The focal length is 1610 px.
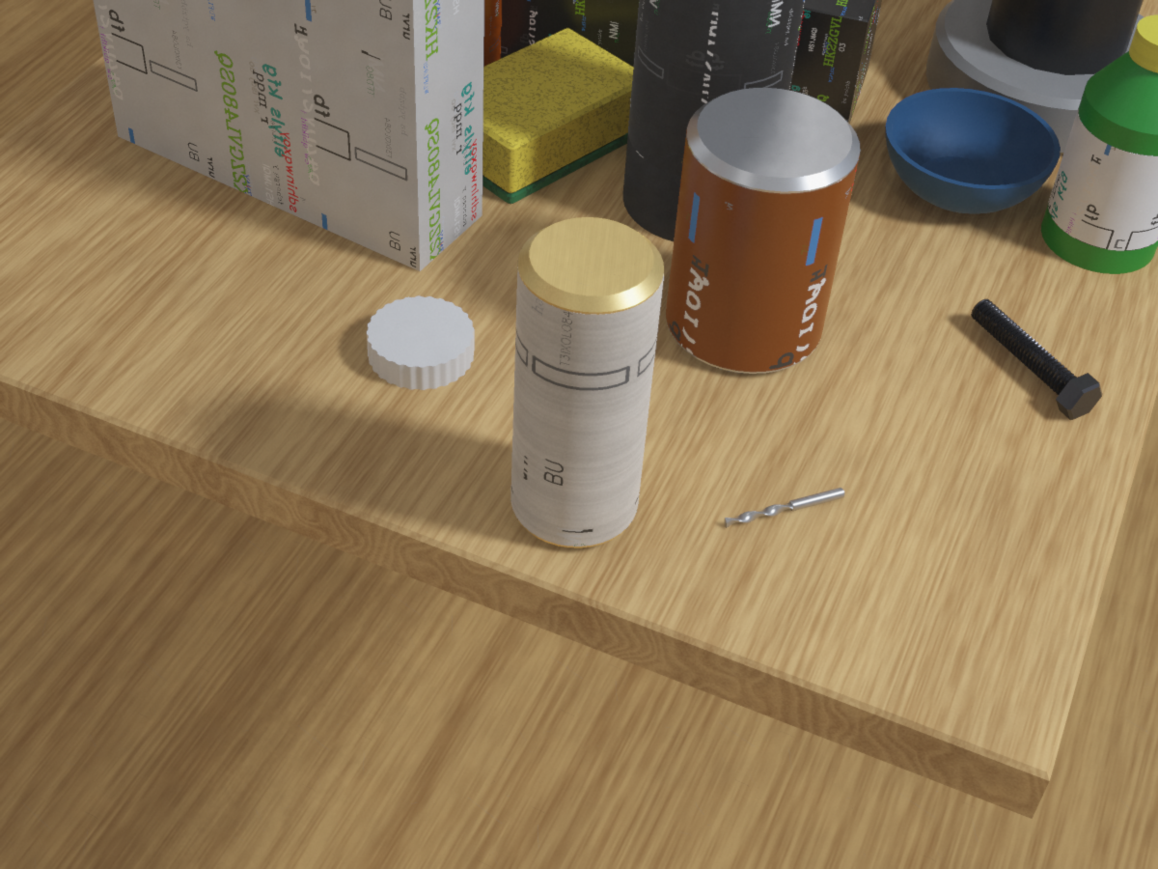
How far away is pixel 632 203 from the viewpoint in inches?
31.89

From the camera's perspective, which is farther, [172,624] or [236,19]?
[172,624]

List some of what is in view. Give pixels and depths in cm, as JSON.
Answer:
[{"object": "can", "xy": [583, 378], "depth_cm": 58.7}, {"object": "bowl", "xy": [970, 149], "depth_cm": 86.1}]

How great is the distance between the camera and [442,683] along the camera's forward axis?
157.3cm

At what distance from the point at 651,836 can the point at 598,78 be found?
2.741ft

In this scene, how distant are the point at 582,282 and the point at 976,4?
45.3 cm

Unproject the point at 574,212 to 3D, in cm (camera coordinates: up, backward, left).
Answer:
(11.2, -81.7, 0.2)

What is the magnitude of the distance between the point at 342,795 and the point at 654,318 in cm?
99.8

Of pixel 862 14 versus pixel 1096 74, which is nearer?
pixel 1096 74

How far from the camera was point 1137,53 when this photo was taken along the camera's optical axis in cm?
74.1

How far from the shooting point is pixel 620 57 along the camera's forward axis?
0.882 metres

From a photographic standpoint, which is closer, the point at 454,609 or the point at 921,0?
the point at 921,0

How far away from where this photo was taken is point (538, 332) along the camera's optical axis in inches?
22.86

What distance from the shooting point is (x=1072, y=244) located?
801mm

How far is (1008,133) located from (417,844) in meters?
0.877

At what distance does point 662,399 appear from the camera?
72.4 cm

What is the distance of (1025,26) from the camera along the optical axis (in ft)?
2.819

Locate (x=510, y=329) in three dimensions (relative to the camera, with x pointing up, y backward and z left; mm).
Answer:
(49, -752, 32)
